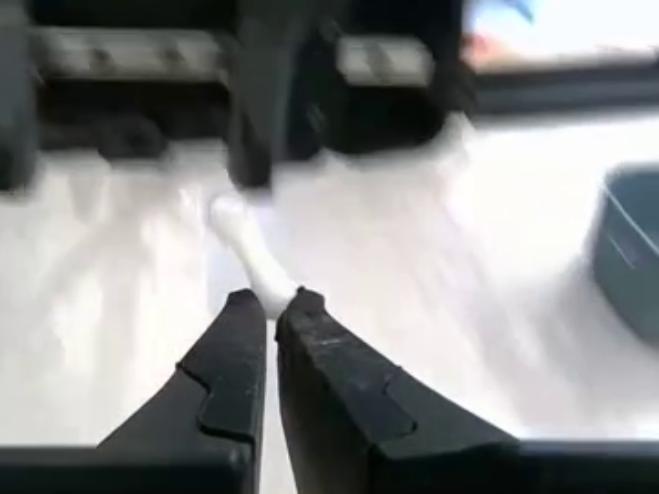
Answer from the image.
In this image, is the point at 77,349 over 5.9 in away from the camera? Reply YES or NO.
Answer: YES
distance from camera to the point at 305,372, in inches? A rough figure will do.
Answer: Roughly 3 in.
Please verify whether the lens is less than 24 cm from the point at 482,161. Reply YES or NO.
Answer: NO
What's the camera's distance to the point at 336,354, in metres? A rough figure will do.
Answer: Estimated at 0.08 m.
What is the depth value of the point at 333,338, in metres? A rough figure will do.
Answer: Approximately 0.09 m.
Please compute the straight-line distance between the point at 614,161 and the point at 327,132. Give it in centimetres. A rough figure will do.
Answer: My estimate is 41 cm.
